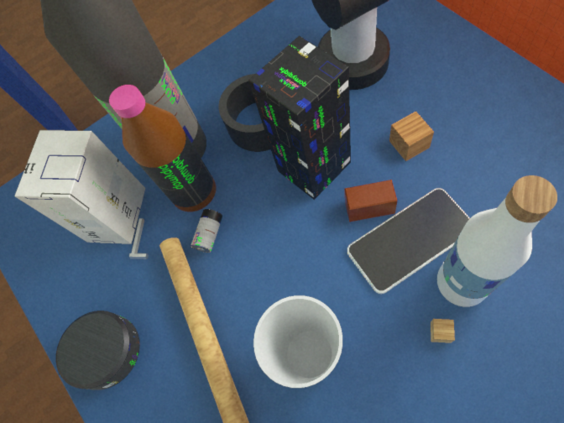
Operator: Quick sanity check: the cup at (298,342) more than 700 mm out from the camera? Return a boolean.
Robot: false
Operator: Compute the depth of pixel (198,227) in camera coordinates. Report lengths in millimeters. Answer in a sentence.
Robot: Along the camera's viewing axis, pixel (198,227) is 565 mm out.
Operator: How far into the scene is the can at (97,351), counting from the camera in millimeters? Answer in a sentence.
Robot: From the viewpoint of this photo, the can at (97,351) is 508 mm away.
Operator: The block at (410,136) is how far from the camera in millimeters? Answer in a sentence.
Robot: The distance between the lens and the block at (410,136) is 555 mm.
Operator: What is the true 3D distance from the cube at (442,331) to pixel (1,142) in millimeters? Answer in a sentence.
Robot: The cube at (442,331) and pixel (1,142) sit about 1988 mm from each other.
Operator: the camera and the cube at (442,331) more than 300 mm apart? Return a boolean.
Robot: true
